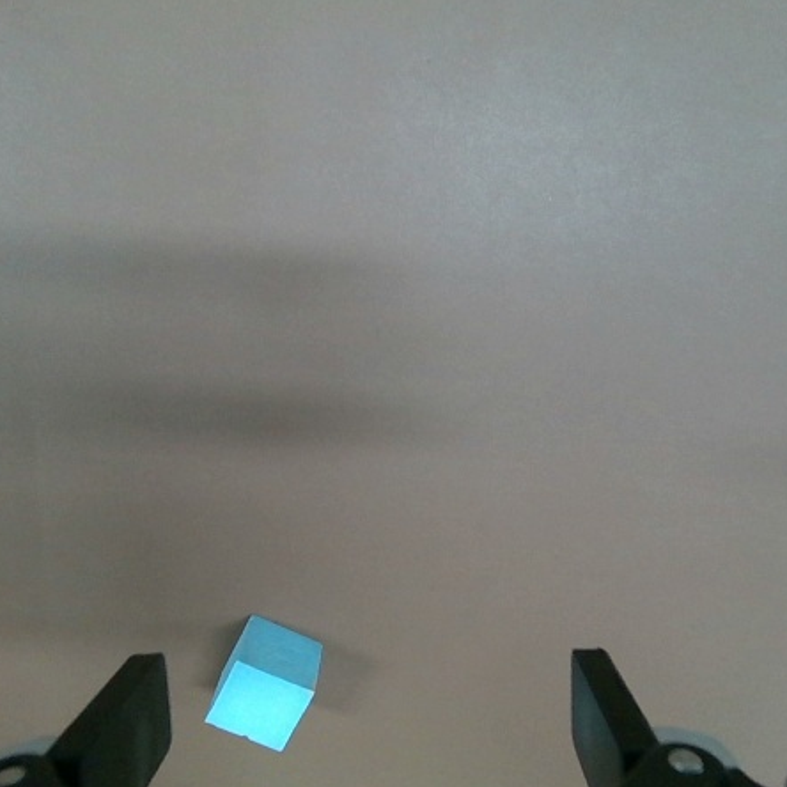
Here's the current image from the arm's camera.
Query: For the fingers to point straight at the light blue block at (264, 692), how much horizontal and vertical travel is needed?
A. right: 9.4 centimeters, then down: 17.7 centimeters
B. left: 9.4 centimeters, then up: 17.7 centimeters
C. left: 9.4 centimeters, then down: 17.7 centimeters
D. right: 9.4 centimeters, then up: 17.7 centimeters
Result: C.
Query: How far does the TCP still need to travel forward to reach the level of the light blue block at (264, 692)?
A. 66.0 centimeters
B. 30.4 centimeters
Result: B.
